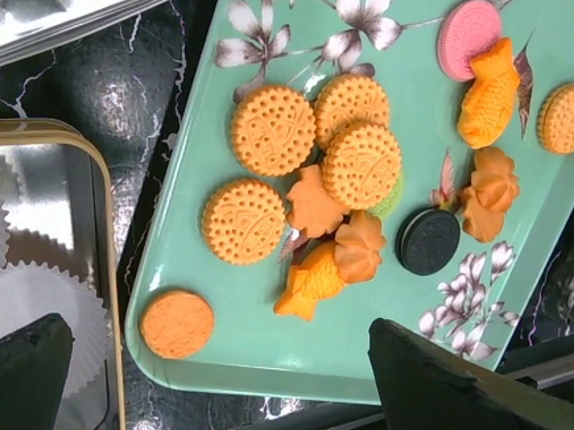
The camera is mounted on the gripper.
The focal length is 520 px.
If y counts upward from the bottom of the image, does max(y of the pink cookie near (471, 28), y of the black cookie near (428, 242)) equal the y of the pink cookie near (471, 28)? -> yes
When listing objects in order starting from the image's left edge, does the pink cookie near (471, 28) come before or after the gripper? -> after
